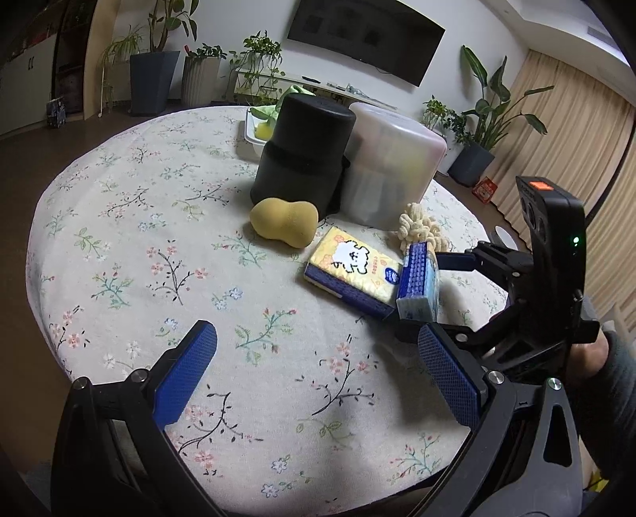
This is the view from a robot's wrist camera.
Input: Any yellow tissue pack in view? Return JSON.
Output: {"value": true}
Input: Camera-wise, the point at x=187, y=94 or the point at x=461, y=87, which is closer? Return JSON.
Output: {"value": "point at x=187, y=94"}
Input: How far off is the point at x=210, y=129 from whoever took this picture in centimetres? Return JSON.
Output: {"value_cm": 34.6}
